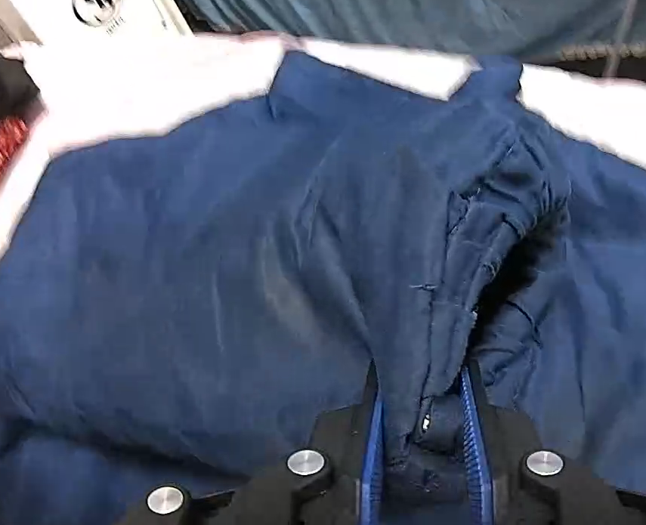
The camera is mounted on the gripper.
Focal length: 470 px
estimated 3D distance, the surface at (591, 507) to the surface at (263, 80)	43 cm
Euclidean distance the surface at (115, 287) to the surface at (159, 201)	6 cm
depth reading for the surface at (159, 201)	29 cm
sensor-to-surface at (591, 507) distance	6 cm
measured depth of the surface at (263, 80)	42 cm
the surface at (218, 7) camera range	141 cm
the surface at (115, 287) or the surface at (406, 517) in front	the surface at (406, 517)
